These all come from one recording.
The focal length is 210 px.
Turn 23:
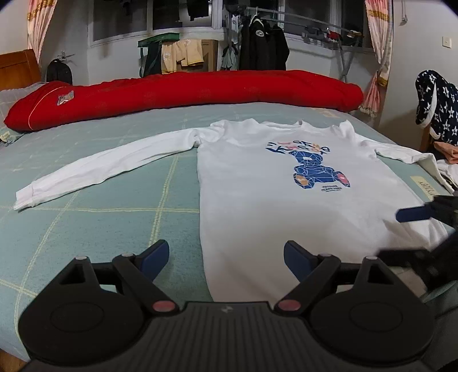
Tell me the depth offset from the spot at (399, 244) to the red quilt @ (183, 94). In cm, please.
49.9
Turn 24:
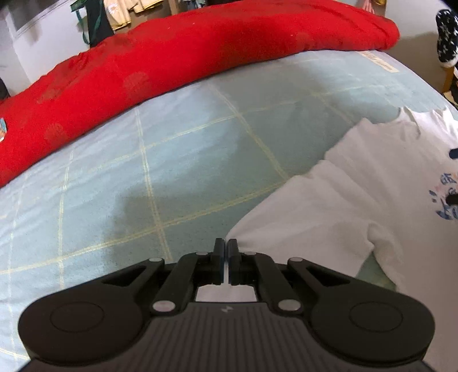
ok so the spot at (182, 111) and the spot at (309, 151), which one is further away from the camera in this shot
spot at (182, 111)
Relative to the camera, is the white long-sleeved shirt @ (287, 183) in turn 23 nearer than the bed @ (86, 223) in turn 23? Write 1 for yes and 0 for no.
0
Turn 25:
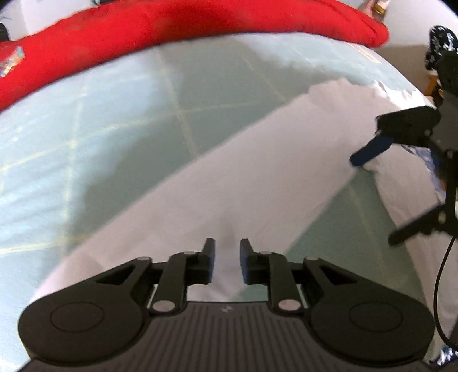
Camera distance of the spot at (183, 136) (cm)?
24.2
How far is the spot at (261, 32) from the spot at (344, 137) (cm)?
41.3
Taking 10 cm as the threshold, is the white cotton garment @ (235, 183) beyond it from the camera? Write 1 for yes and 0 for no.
1
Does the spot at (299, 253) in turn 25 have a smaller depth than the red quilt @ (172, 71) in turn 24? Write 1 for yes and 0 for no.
1
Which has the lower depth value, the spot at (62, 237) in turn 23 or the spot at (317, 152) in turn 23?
spot at (62, 237) in turn 23
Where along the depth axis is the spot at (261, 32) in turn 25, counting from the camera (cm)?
44.8
